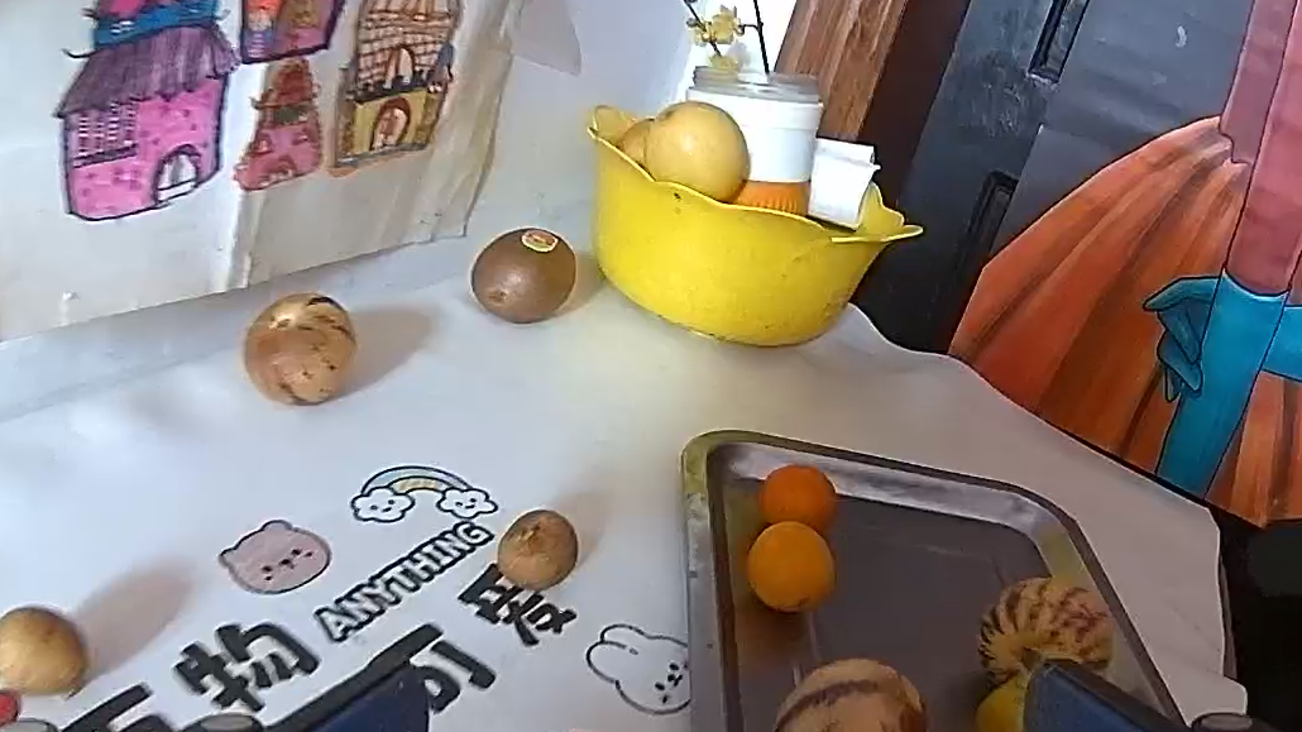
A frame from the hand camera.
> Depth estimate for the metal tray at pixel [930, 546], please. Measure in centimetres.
43.3 centimetres
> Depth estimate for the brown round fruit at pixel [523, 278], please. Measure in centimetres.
49.2 centimetres
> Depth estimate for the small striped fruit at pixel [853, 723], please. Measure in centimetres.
26.0 centimetres
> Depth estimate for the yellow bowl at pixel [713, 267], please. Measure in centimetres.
51.9 centimetres
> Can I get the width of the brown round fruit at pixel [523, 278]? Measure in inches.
2.1 inches
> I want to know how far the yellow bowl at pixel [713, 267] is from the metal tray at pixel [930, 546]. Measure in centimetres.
19.9 centimetres
